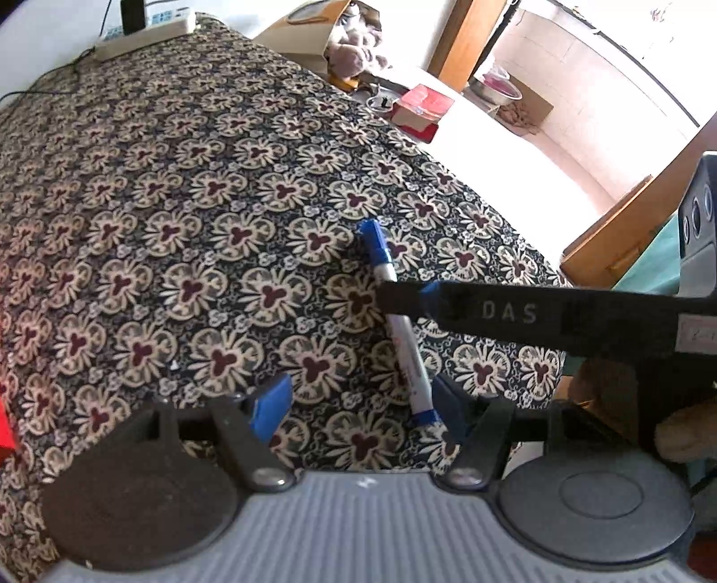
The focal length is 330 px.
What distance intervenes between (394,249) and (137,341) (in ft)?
0.571

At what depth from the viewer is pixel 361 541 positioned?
0.143ft

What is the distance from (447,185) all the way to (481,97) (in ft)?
5.370

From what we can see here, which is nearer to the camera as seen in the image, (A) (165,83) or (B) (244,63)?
(A) (165,83)

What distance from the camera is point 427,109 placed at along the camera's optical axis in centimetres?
48.2

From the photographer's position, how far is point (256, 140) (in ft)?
0.797

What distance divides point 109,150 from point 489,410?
337 mm

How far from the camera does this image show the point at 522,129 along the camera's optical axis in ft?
6.329

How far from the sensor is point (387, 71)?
21.91 inches

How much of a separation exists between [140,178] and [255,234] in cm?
11.8

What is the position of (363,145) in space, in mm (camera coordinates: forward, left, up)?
(266, 5, 132)

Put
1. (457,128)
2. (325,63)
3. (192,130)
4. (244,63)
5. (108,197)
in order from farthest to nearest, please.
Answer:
(457,128) > (325,63) > (244,63) > (192,130) > (108,197)

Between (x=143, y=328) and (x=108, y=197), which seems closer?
(x=143, y=328)

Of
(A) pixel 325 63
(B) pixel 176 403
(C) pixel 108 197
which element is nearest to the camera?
(B) pixel 176 403

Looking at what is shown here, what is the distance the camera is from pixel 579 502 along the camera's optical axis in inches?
1.78

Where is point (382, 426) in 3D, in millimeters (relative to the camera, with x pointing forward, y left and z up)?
(170, -7, -68)

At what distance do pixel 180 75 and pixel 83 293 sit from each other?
27.9cm

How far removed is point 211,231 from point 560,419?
0.213 m

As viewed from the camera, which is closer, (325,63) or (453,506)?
(453,506)

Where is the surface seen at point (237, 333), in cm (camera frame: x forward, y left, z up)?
(17.5, 7.3, -1.9)

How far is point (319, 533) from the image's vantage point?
45 mm

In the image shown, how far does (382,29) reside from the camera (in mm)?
519

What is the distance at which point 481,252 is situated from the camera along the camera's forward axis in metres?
0.241
